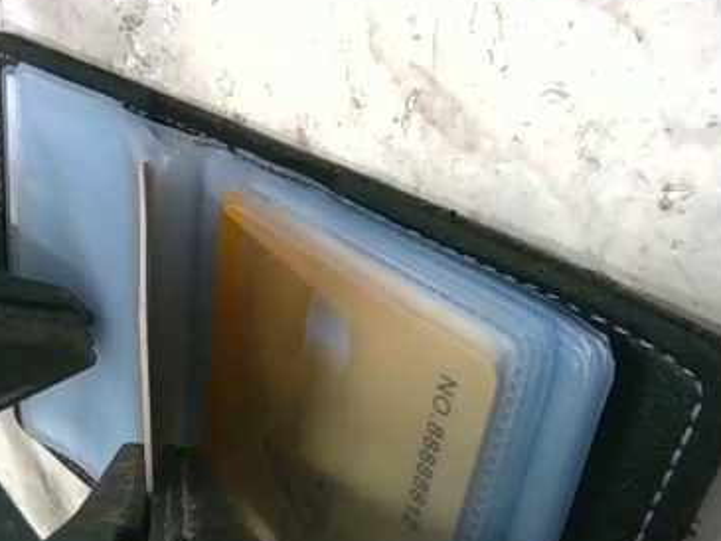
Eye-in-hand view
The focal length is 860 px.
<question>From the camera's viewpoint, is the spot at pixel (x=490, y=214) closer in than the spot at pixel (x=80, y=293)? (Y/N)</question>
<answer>Y.</answer>
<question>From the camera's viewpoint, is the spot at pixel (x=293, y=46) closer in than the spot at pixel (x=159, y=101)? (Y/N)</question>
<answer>Y.</answer>
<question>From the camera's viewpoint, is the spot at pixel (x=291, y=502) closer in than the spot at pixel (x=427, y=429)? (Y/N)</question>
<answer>N.</answer>
